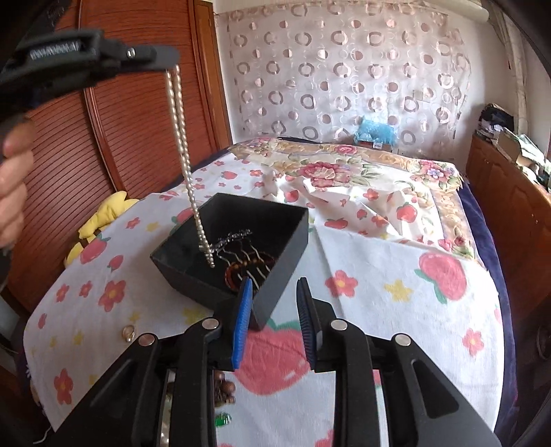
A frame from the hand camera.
pixel (388, 85) observed depth (feet): 4.2
farther target (pixel (283, 122), pixel (419, 95)): pixel (283, 122)
camera range to pixel (276, 135) (feet): 6.7
larger camera distance pixel (244, 130) or pixel (425, 157): pixel (244, 130)
pixel (137, 84) range from camera (feet): 2.1
estimated 3D distance, pixel (244, 130) to pixel (425, 157) (feet): 6.1
